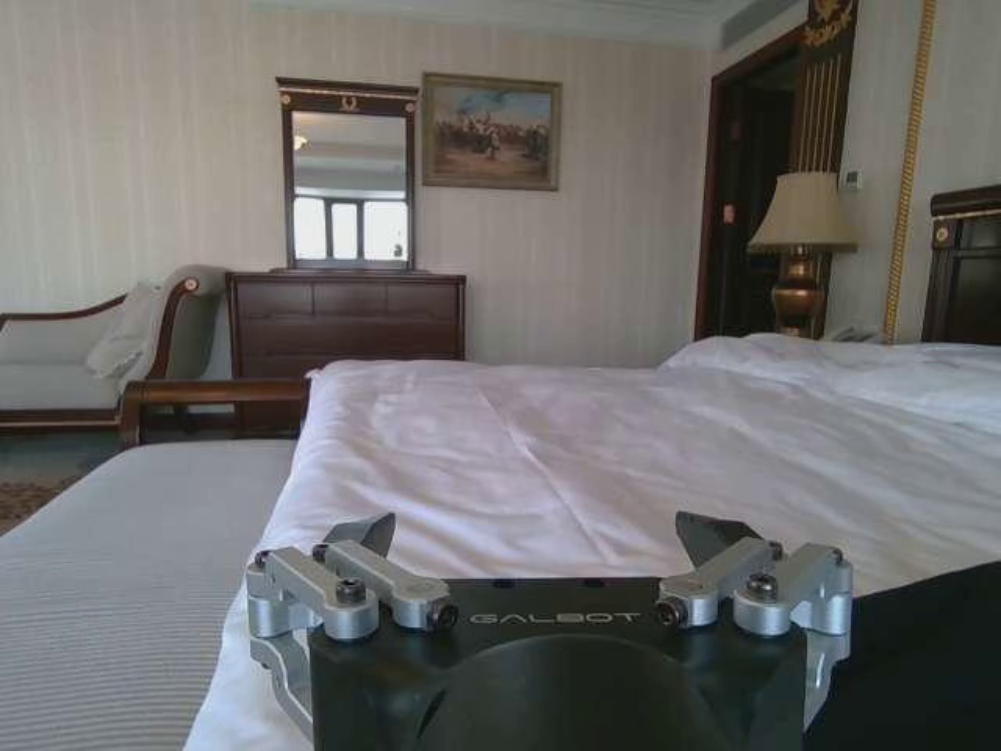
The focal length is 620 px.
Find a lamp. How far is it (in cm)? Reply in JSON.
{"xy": [804, 226], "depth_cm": 249.3}
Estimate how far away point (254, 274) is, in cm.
293.7
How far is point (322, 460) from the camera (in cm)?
83.2
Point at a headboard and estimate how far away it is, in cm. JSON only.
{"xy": [964, 285], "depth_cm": 212.0}
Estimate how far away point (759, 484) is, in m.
0.757
